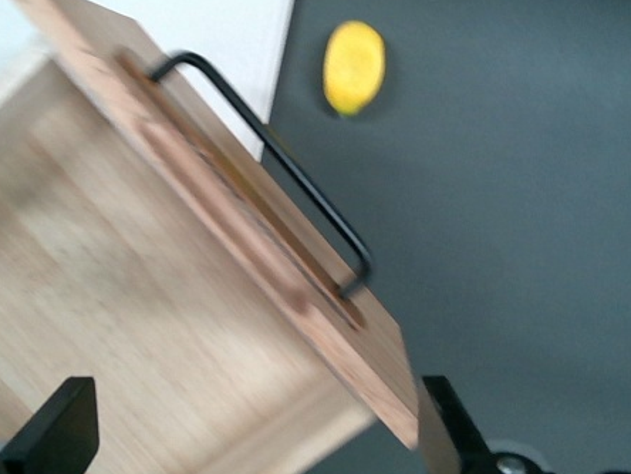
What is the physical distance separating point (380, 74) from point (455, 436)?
16.90 inches

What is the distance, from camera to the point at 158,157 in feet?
0.842

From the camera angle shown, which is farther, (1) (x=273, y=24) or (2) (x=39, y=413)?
(1) (x=273, y=24)

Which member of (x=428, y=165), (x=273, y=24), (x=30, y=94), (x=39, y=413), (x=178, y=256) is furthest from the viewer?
(x=428, y=165)

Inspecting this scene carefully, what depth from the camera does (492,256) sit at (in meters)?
0.581

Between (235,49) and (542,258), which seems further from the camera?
(542,258)

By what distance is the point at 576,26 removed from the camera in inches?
20.16

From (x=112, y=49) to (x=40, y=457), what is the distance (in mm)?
222

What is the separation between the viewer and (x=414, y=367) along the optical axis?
62.1 cm

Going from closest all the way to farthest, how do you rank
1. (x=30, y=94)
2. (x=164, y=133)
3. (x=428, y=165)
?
(x=164, y=133) < (x=30, y=94) < (x=428, y=165)

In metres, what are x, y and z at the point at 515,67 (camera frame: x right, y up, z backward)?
(0.192, 0.163, -0.526)

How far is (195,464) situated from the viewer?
0.405 m

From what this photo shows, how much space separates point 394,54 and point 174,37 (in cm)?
21.9

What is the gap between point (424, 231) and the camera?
576mm

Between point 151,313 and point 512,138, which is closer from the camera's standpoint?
point 151,313

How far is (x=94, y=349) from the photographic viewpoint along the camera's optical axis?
0.385 metres

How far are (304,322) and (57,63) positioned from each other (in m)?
0.197

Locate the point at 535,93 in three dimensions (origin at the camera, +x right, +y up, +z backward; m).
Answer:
(0.212, 0.140, -0.531)

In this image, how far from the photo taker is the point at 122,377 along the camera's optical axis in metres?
0.390

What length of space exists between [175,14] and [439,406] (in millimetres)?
502

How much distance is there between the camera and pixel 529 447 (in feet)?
2.108

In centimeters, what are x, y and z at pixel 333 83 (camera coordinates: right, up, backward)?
(1.6, 14.1, -49.7)

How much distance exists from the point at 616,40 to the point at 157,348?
1.610ft
